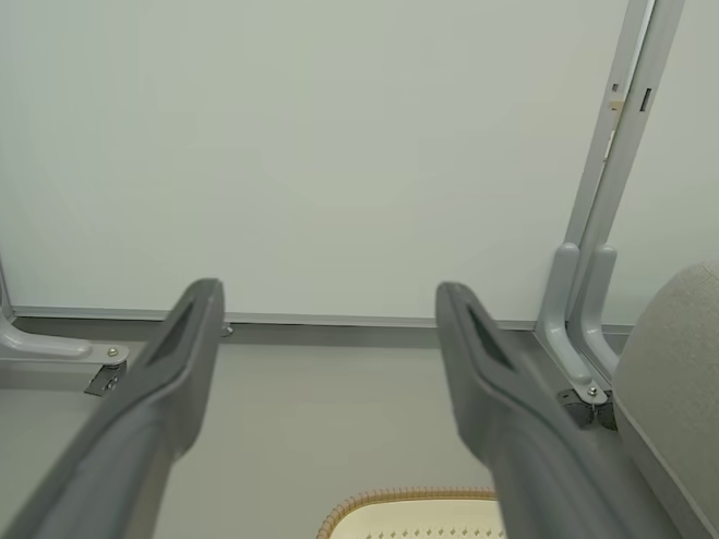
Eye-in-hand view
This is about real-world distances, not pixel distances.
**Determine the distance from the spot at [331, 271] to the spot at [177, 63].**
about 399 mm

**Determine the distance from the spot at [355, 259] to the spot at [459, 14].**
about 397 mm

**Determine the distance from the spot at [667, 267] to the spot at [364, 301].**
about 536 mm

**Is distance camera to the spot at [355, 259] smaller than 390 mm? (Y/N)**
N

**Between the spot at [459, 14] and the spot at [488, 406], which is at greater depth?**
the spot at [459, 14]

